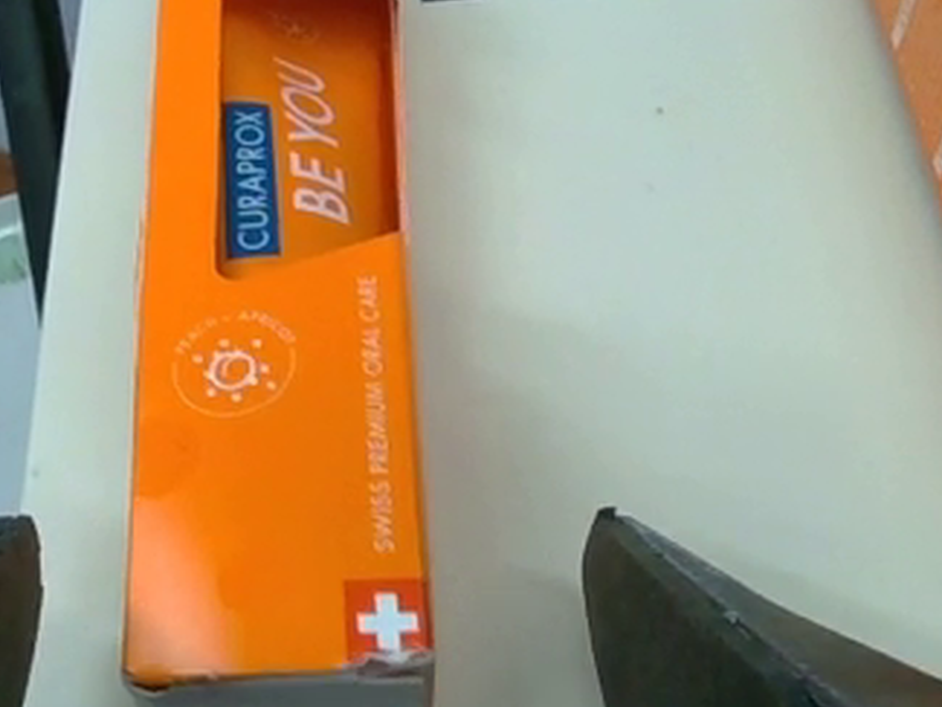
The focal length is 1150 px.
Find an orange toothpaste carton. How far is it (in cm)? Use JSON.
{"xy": [279, 586], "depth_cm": 13.4}
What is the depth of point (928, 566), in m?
0.158
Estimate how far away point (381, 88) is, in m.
0.186
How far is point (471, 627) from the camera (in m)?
0.161
